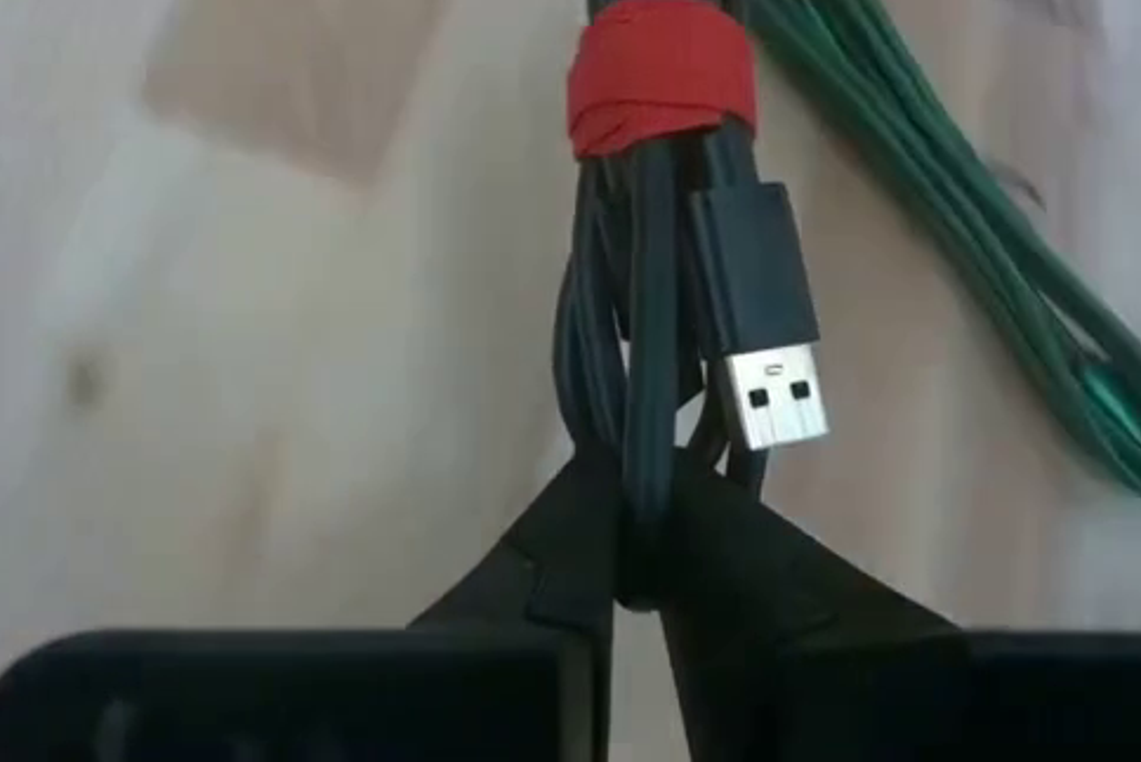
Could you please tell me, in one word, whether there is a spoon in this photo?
No

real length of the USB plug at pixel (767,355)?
Approx. 3.3 centimetres.

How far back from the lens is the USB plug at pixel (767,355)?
Approx. 9.7 centimetres.

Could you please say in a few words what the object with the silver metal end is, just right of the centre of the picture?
A USB plug

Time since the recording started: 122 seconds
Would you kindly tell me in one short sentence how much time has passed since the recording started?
122 seconds have passed since the recording started.

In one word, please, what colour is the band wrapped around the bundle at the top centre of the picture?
Red

